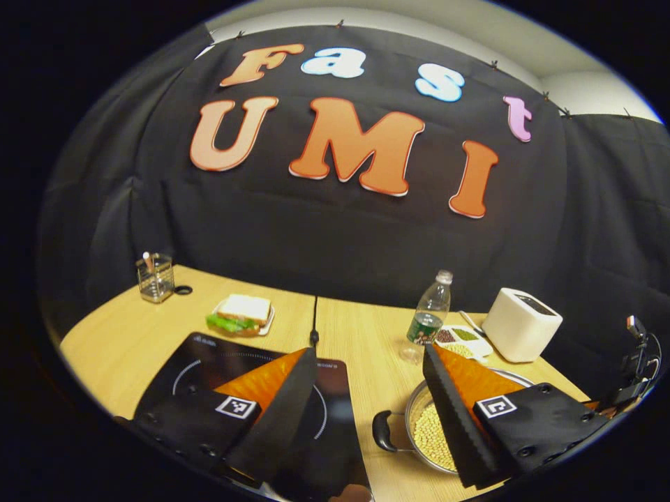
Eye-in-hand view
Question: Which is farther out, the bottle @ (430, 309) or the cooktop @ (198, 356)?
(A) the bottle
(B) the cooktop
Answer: (A)

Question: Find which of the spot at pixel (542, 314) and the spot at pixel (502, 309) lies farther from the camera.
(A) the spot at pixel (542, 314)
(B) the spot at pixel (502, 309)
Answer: (B)

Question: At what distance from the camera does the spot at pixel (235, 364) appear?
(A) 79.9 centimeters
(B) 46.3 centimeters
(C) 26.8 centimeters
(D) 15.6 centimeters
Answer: (C)

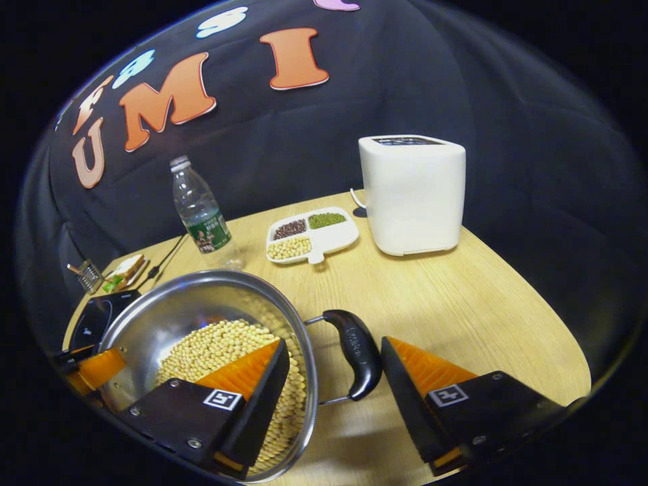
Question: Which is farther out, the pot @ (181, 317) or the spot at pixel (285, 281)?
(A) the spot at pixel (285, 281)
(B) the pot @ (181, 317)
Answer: (A)

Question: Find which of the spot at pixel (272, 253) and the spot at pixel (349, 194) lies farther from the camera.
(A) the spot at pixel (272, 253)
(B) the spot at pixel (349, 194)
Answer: (B)

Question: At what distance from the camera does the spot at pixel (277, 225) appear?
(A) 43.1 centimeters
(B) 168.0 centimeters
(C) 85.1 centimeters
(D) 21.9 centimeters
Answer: (A)

